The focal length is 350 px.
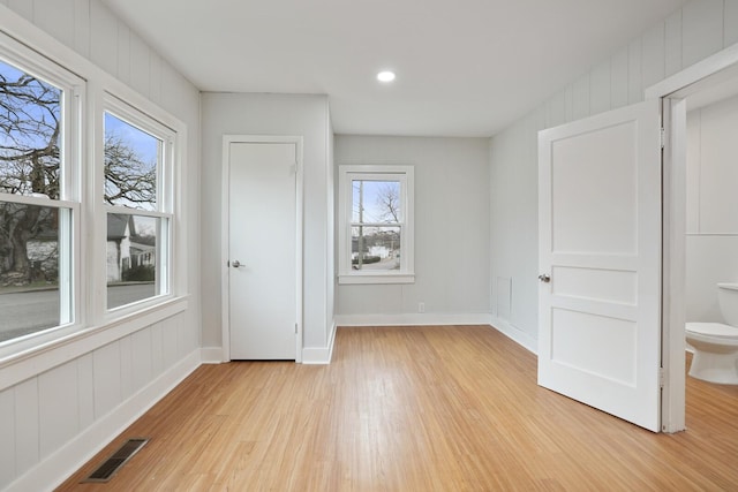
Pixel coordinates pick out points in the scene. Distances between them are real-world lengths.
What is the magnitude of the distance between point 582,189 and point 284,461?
276 centimetres

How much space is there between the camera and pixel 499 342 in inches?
165

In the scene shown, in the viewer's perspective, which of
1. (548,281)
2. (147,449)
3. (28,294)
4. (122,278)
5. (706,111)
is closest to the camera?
(28,294)

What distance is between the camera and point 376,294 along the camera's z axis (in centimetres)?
495

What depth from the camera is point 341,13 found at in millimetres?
2178

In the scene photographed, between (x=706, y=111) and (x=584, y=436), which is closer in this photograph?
(x=584, y=436)

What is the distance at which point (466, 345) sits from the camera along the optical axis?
4.10m

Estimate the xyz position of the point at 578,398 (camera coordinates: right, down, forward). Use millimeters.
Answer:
(1607, 1169, 2674)

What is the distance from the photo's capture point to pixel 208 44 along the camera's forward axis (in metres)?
2.56

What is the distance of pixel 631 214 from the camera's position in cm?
237

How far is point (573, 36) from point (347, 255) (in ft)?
11.3

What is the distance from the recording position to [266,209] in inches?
136

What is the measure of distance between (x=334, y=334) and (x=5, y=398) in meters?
3.17

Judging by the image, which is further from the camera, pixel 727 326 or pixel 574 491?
pixel 727 326

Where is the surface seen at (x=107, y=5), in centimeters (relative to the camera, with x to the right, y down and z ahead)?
(-160, -148, 214)

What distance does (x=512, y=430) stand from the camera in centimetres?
226

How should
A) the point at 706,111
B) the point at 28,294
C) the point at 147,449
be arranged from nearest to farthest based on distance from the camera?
the point at 28,294 < the point at 147,449 < the point at 706,111

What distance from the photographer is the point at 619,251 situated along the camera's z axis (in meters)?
2.43

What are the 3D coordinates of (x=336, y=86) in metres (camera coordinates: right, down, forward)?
(-0.31, -1.50, 3.28)

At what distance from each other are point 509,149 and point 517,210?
84 centimetres

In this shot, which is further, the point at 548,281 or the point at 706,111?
the point at 706,111

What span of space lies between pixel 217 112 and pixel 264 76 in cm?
71

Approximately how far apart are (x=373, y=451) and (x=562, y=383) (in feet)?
5.64
